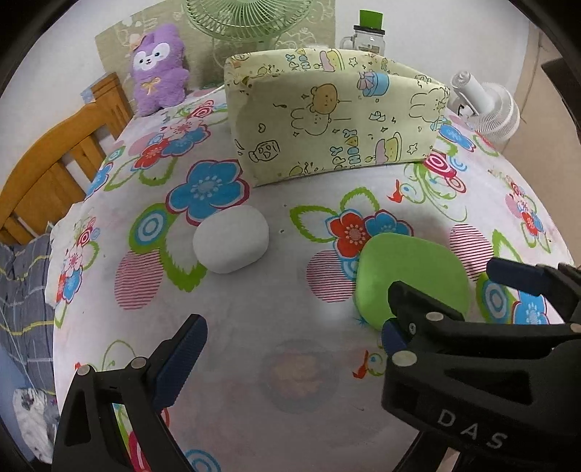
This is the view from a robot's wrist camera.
How broad is the white rounded case? Roughly is fine. Reply in plain English.
Answer: It's about 2 in across.
I'd like the distance from the camera to the white rounded case. Roughly is fine. Reply in plain English.
Answer: 6 in, roughly.
I'd like the distance from the camera to the pale yellow cartoon-print box. Roughly is fine. Reply in plain English.
Answer: It's roughly 6 in from the lens.
